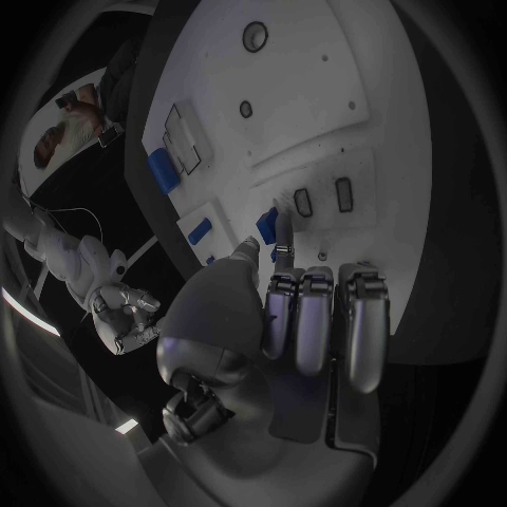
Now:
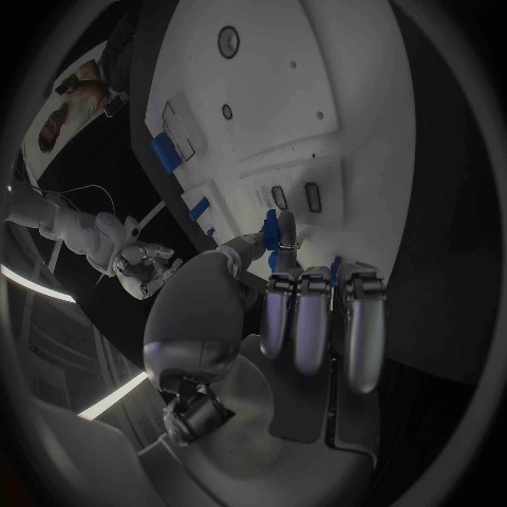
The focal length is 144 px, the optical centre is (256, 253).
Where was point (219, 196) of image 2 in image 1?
[223, 216]
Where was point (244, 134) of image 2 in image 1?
[265, 132]
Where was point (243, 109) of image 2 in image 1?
[266, 103]
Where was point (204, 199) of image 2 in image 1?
[205, 220]
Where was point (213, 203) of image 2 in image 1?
[217, 224]
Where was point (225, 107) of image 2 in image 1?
[244, 104]
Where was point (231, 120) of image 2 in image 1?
[250, 118]
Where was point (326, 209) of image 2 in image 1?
[358, 207]
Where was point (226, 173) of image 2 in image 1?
[235, 186]
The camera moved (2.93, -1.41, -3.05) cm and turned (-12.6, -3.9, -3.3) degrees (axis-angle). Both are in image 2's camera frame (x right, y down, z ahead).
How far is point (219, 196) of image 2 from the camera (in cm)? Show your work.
Same point in image 1: (223, 216)
Lens distortion: too large to triangulate
Depth ≈ 21.4 cm
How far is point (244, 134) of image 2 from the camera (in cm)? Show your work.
Same point in image 1: (265, 132)
Lens distortion: too large to triangulate
Depth ≈ 11.1 cm
